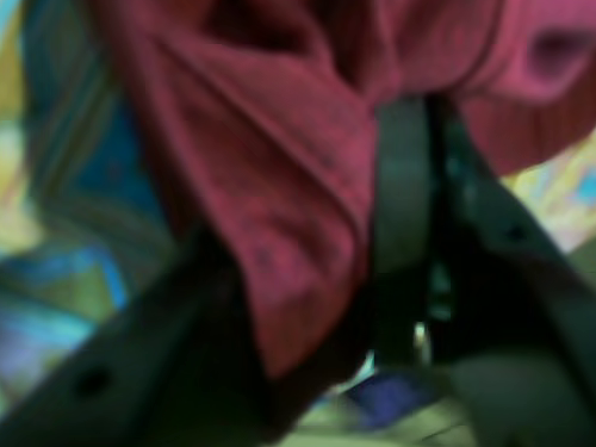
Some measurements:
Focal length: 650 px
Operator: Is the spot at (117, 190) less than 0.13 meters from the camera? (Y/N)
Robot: N
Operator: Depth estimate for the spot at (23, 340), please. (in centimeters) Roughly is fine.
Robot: Estimated at 16 centimeters.
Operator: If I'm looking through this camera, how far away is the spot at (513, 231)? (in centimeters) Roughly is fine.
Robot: It's 9 centimeters away.
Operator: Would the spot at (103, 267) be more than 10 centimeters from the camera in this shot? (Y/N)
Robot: Y
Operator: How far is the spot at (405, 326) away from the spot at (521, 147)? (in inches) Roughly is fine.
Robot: Looks like 5 inches.
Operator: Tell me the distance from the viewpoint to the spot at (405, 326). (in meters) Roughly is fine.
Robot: Roughly 0.10 meters.
